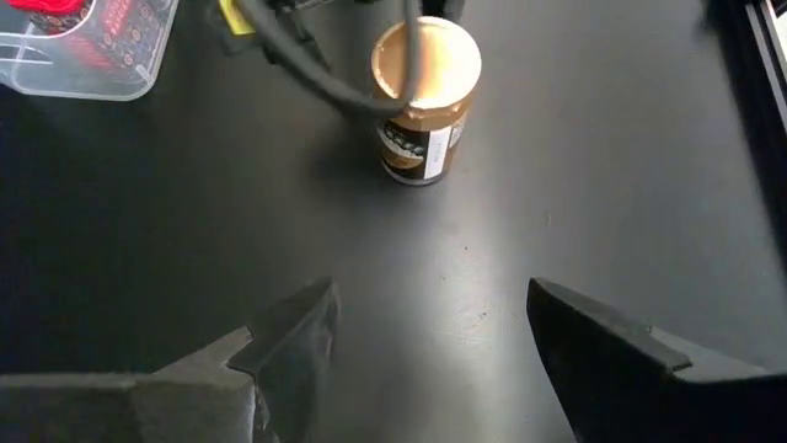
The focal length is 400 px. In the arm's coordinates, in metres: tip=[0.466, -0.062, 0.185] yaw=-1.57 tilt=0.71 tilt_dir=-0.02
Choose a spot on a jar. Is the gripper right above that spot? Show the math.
Jar: at (423, 100)
Spot straight below the gripper: (412, 338)
Offset right in the image: about 0.002 m
Offset up in the image: about 0.108 m
Image right, in the arm's axes = (cos(yaw), sin(yaw)) = (cos(-1.57), sin(-1.57)) = (0.001, -1.000)
Image up, in the arm's axes = (-sin(yaw), cos(yaw)) = (1.000, 0.001)
Move = offset right * image right + offset up * image up = 0.002 * (0.001, -1.000) + 0.108 * (1.000, 0.001) = (0.108, -0.002) m
Target = tip + move = (0.466, -0.062) + (0.108, -0.002) = (0.574, -0.064) m
Length of the move = sqrt(0.108^2 + (-0.002)^2) = 0.108 m
Lined up (within 0.02 m)? 0.108 >= 0.02, so no
